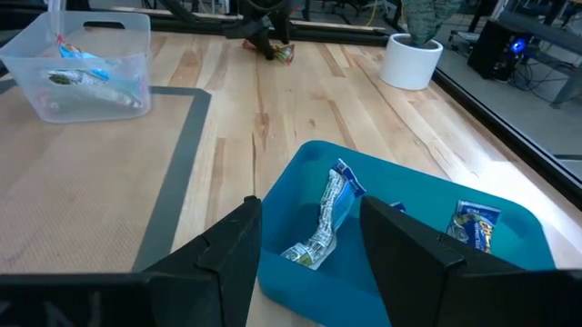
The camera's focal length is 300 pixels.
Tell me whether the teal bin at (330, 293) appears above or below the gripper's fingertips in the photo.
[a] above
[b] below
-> [b]
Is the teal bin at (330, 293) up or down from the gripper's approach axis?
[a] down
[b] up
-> [a]
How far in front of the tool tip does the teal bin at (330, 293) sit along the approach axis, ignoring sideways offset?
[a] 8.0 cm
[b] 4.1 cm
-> [b]
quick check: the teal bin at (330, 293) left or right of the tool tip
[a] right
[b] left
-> [a]
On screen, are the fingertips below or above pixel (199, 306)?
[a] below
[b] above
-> [b]
